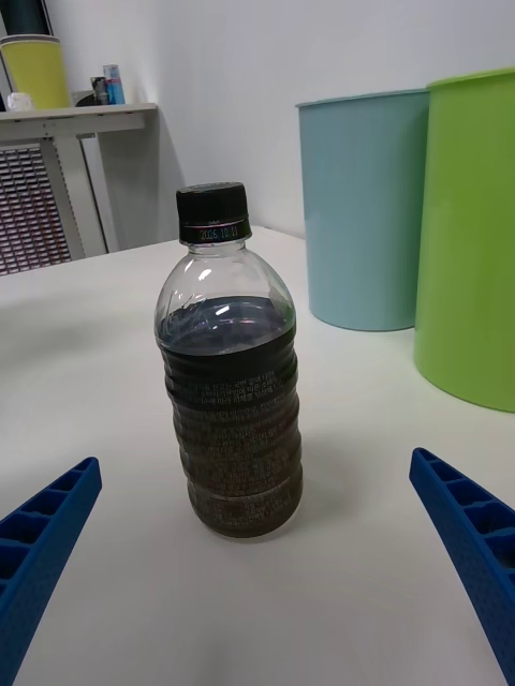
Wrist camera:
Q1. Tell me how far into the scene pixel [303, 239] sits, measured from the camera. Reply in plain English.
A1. Around 85.6 cm.

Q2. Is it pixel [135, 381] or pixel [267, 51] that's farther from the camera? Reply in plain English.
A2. Pixel [267, 51] is the more distant one.

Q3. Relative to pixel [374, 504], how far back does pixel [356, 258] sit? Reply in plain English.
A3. Around 16.6 cm deeper.

